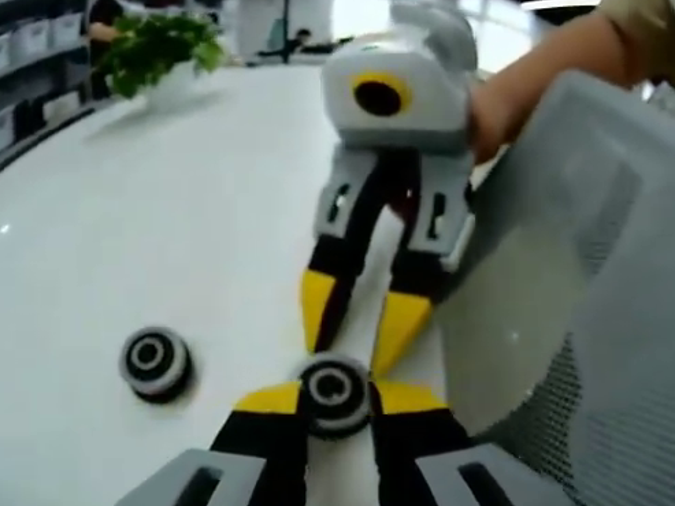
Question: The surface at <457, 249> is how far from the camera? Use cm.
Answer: 13.4 centimeters

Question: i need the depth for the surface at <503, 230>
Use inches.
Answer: 7.6 inches

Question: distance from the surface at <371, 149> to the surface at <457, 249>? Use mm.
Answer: 80 millimeters

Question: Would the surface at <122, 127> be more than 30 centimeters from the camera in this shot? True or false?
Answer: true

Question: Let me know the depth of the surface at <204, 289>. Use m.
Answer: 0.187 meters

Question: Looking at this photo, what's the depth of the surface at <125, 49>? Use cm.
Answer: 41.4 centimeters

